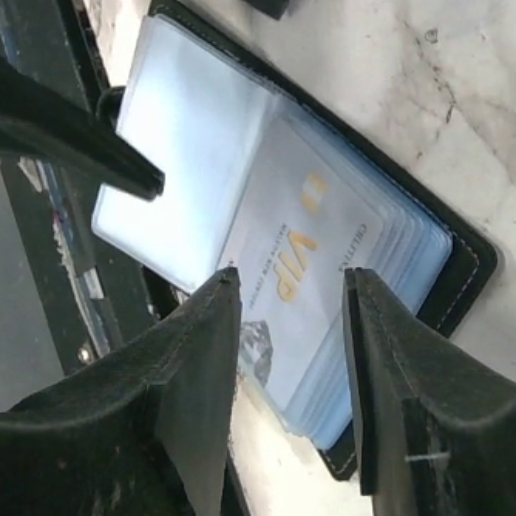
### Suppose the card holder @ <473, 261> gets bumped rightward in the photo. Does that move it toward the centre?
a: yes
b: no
b: no

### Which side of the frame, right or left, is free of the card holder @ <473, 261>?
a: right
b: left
b: left

